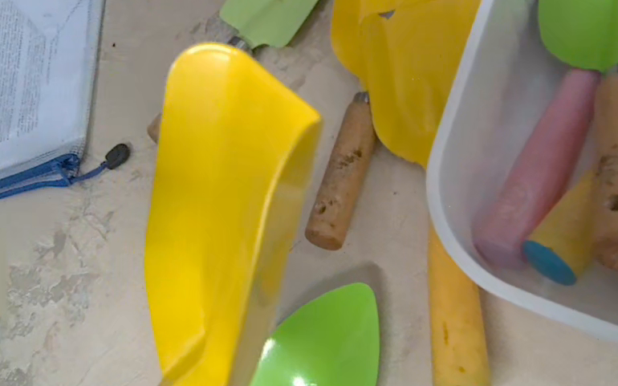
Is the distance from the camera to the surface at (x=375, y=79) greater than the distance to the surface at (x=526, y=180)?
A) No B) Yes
B
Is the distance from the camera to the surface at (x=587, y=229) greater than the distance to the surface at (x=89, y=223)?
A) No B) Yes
A
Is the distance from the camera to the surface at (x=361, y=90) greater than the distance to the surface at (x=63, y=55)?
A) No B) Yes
A
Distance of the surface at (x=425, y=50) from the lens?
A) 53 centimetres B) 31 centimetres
B
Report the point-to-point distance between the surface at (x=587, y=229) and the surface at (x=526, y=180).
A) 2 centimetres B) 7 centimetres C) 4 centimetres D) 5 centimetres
C
